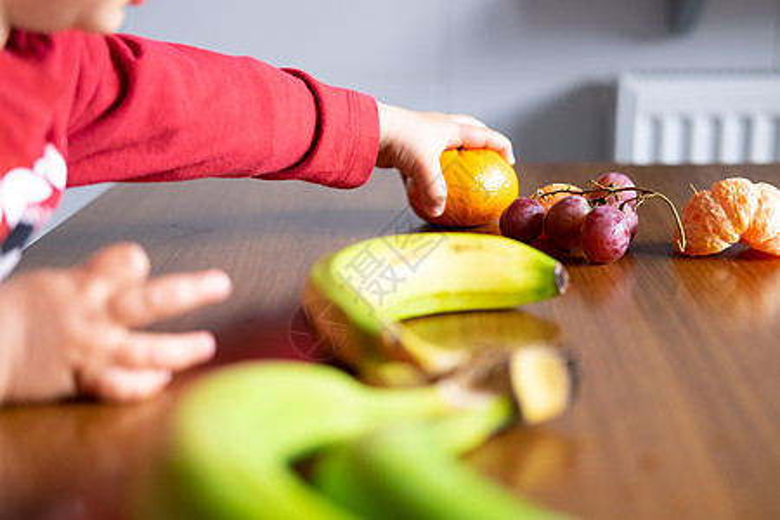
Looking through the camera, the yellow banana located at 435,288 is about 66 centimeters away.
Relative to the camera, the surface at 106,44 sits at a depth of 76 centimeters.
The orange fruit located at 472,188 is at a depth of 81 centimeters.
The straight-line distance between the yellow banana located at 435,288 and the purple grape located at 605,234 is 12 centimeters.
Seen from the camera, the purple grape located at 605,234 lies at a depth of 72 centimeters.
In the real scene, the orange fruit located at 472,188 and the bunch of purple grapes located at 581,219 are separated by 9 centimeters, point to point.
Along the camera's viewing axis, the red sweater sleeve located at 208,117 is 79 centimeters out.
